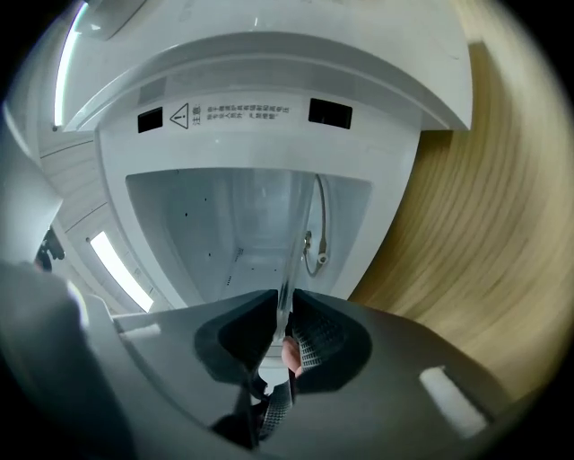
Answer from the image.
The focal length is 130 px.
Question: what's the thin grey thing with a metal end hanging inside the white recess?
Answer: a cable or hose

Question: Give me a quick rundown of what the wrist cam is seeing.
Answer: It's a fisheye view of a white appliance or cabinet with an open, box-like recess. Black fingertips come in from the bottom of the frame, and a wood-grain surface fills the right side. Bright strip lights show on the left.

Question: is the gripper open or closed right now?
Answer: It looks closed or nearly so, with the black fingertips close together.

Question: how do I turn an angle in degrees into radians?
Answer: Multiply the degrees by pi and divide by 180.

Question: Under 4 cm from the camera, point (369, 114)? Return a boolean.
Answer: false

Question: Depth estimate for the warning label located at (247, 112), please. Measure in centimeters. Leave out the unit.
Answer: 5.1

